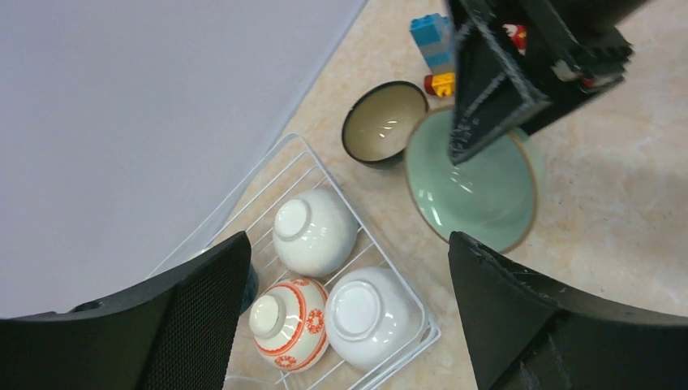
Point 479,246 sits 124 millimetres from the camera.
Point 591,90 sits 222 millimetres from the camera.
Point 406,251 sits 434 millimetres from the camera.
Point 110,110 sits 490 millimetres from the camera.
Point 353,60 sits 648 millimetres from the camera.
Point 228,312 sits 120 millimetres from the camera.
